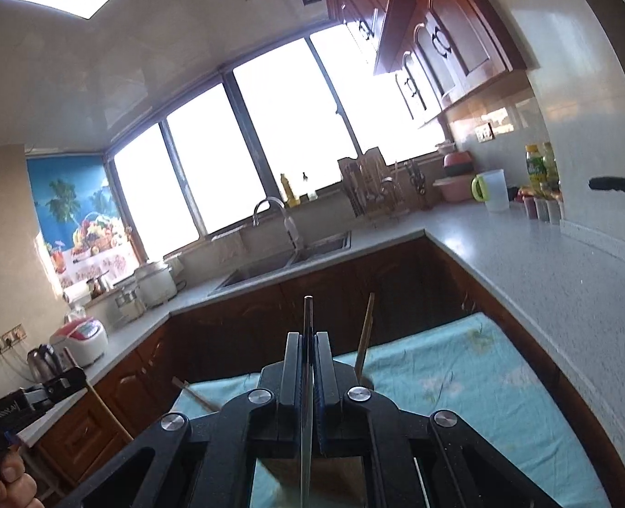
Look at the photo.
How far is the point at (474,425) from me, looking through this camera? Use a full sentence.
From where the picture was taken, the point at (474,425) is about 1.0 feet away.
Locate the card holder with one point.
I'd need a view that shows the card holder, and this one doesn't.
